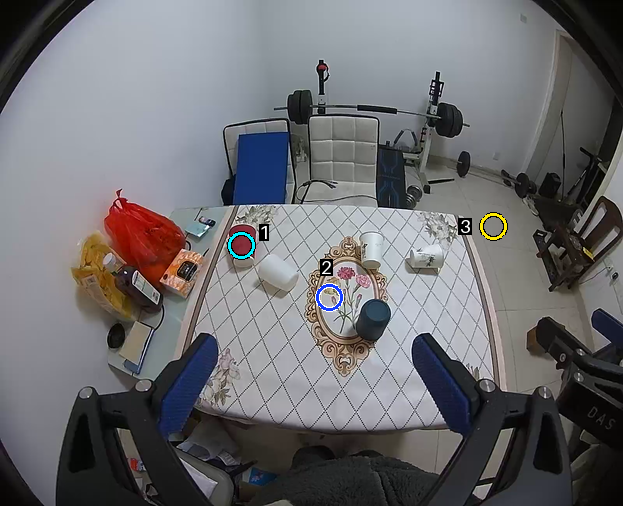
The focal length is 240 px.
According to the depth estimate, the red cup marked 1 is 66.5 cm from the camera.
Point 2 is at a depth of 62.7 cm.
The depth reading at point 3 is 170.6 cm.
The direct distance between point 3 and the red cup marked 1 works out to 213.9 cm.
